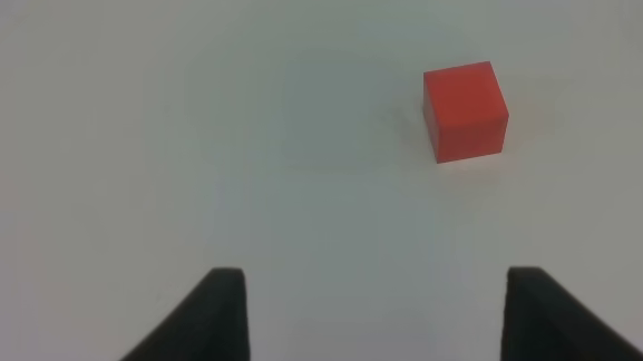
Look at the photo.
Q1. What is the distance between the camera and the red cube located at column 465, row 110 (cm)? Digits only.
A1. 36.3

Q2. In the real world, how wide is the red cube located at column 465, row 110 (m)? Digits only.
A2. 0.046

